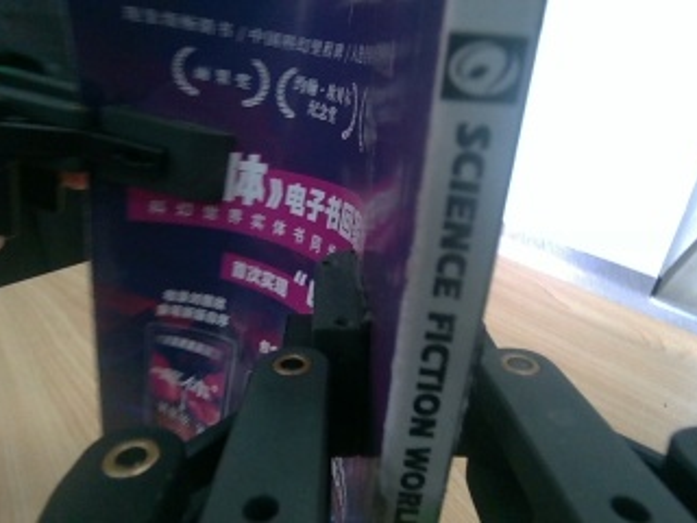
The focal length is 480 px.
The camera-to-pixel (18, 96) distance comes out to 13.0 cm.
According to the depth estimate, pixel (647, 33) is 145.7 cm from the camera.
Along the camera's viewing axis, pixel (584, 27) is 156.5 cm out.
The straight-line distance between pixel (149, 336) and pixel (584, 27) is 181.4 cm.
